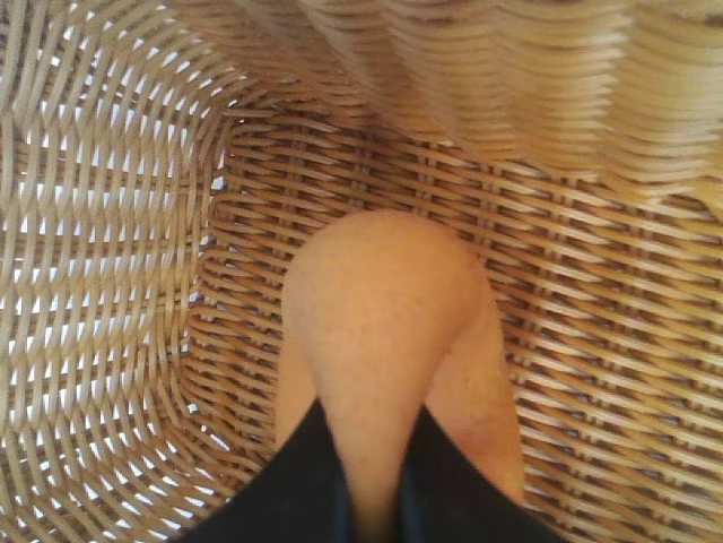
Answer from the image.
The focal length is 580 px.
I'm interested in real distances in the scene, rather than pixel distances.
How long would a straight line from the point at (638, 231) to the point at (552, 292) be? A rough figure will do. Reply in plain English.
It comes to 3 cm.
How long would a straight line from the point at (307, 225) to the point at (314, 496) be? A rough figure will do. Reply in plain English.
It comes to 13 cm.
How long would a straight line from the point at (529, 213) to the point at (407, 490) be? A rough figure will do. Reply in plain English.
It comes to 11 cm.
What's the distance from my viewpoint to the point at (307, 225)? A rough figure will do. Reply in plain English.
The camera is 20 cm from the point at (307, 225).
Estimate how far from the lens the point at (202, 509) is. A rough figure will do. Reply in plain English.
19 cm from the camera.
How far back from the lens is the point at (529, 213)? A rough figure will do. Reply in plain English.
Depth: 17 cm.
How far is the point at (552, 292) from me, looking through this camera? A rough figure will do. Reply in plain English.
I'd estimate 17 cm.
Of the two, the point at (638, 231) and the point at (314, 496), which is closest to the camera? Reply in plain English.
The closer one is the point at (314, 496).
